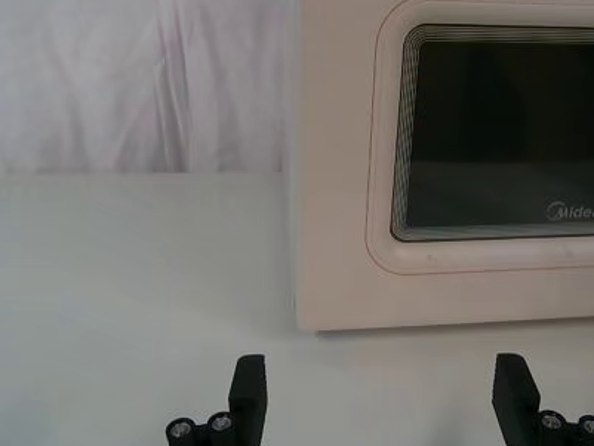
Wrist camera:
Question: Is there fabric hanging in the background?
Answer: Yes, a pale fabric hangs in the background.

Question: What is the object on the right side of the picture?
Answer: A microwave oven

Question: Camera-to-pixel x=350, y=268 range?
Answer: 0.346 meters

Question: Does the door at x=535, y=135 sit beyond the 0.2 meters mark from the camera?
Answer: yes

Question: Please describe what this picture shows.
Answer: The picture shows part of a pale pinkish-cream Midea appliance with a dark window on a white surface, with a light cloth behind it and two black gripper fingers at the bottom edge.

